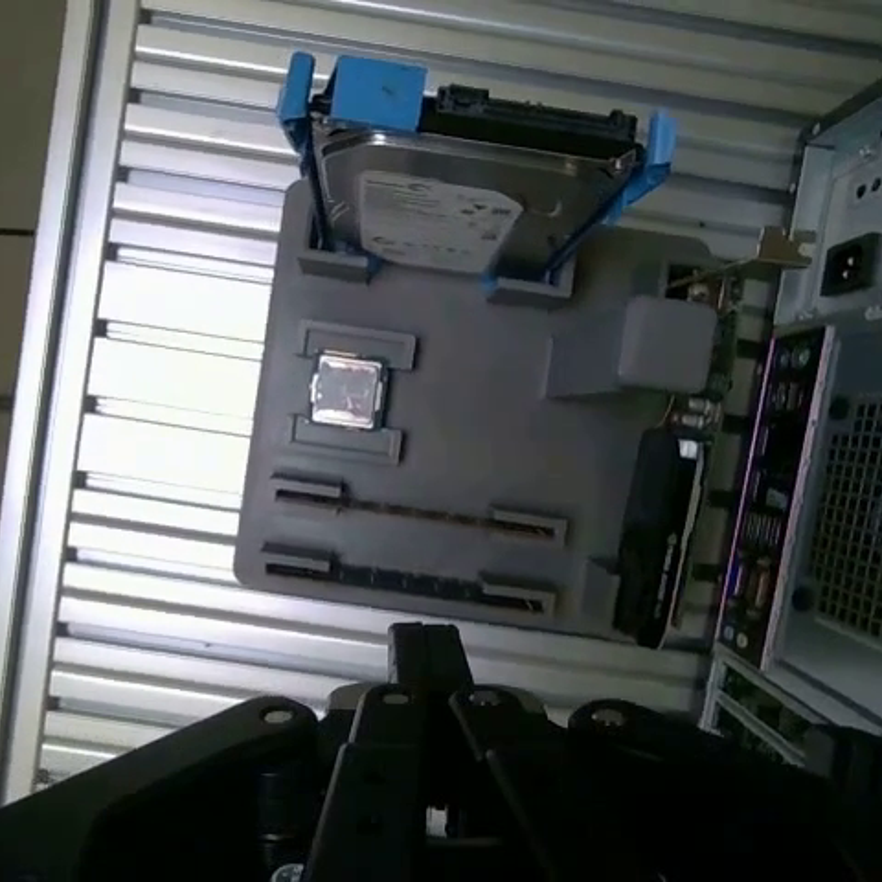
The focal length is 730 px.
Q: To grasp the processor chip seen at (348,381), what opening width is needed? [cm] Just the number.
A: 3.5
Q: How far from the camera would you say the processor chip seen at (348,381) is? [cm] Just the number.
A: 35.3
